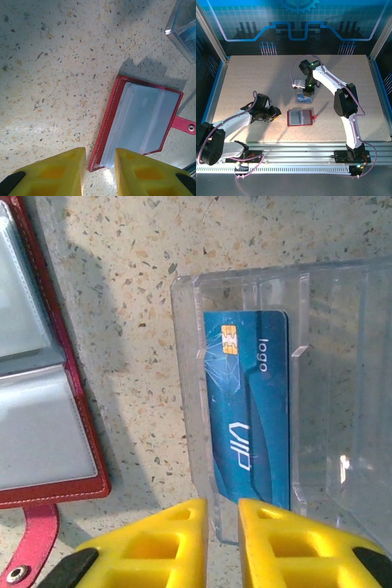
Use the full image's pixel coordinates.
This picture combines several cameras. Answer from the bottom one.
Q: Find which of the open holder at pixel (5,359) and the blue card at pixel (250,401) is closer to the robot's fingertips.
A) the blue card
B) the open holder
A: A)
